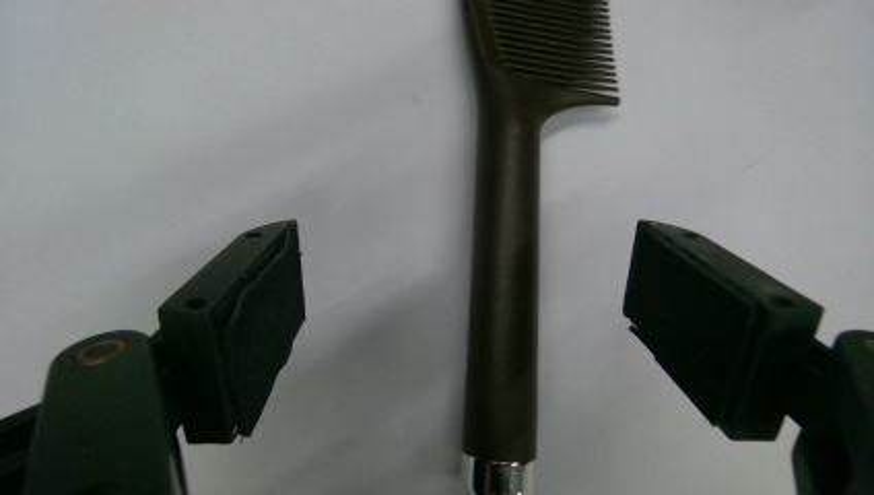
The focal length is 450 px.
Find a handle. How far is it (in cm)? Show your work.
Position in the image: (501, 337)
Endpoints: (499, 461), (506, 106)
Size in pixels = √((506 - 499)² + (461 - 106)²) = 355 px
Actual size ≈ 9.5 cm
Depth = focal length · actual size / size in pixels = 450 · 9.5 / 355 = 12.0 cm
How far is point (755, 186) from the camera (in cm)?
14.7
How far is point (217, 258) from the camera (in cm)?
8.2
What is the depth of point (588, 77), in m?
0.14
